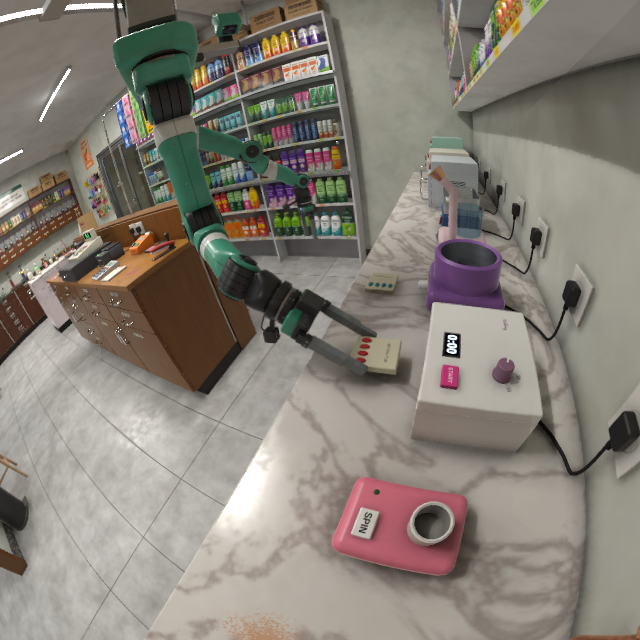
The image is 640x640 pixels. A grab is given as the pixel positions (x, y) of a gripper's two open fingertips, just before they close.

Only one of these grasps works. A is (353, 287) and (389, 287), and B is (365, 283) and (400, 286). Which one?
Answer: B

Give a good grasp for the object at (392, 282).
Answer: [[367, 280], [400, 284]]

